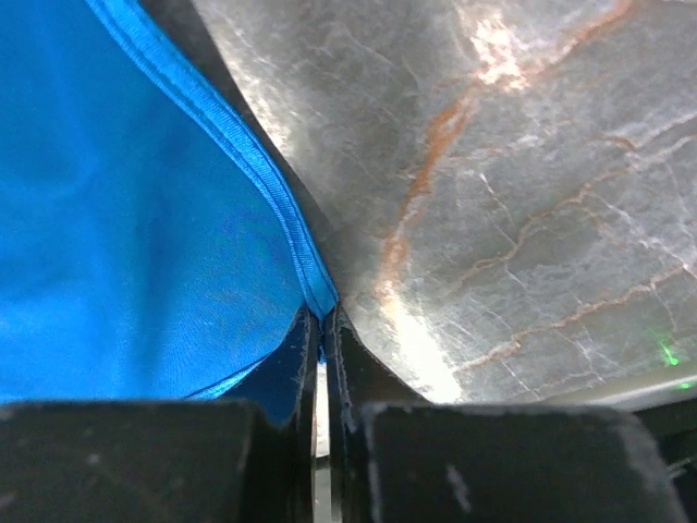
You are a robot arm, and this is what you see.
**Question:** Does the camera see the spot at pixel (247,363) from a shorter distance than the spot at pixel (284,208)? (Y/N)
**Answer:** N

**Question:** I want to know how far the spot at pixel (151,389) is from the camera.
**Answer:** 18.0 cm

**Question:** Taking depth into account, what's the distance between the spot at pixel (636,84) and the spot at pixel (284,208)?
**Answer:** 8.6 cm

